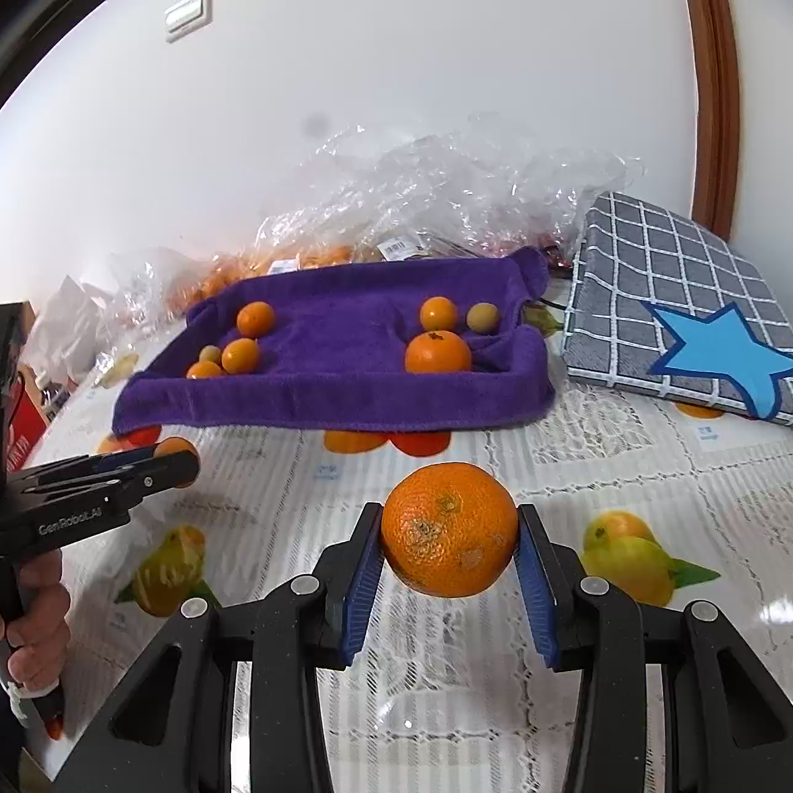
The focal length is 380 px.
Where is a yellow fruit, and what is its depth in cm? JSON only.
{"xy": [638, 566], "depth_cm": 15.7}
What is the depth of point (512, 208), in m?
0.37
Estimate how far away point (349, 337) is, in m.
0.33
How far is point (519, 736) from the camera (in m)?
0.11
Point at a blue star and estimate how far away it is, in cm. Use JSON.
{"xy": [719, 347], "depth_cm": 24.9}
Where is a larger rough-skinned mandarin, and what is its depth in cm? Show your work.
Location: (450, 519)
Opposite edges: (381, 530), (517, 530)
Span in pixels = 517 - 381 = 136 px
Actual span ~ 3.9 cm
Depth = focal length * actual span / span in pixels = 380 * 3.9 / 136 = 10.9 cm
